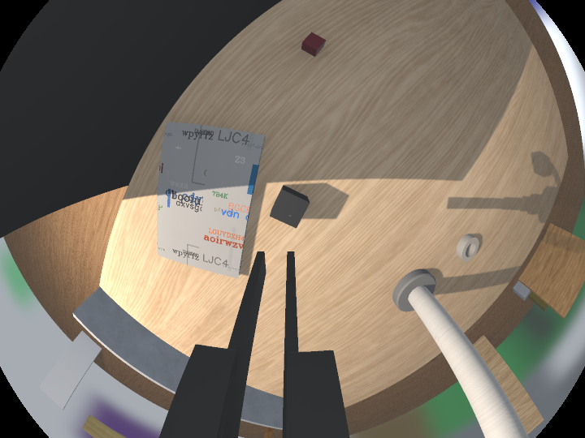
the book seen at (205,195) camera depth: 25.5cm
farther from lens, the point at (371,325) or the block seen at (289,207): the point at (371,325)
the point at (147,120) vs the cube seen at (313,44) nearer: the cube seen at (313,44)
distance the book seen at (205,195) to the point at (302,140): 14.6cm
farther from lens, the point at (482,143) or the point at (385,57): the point at (482,143)
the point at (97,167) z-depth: 42.3cm
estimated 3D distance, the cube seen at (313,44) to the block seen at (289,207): 21.1cm
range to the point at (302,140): 24.7cm
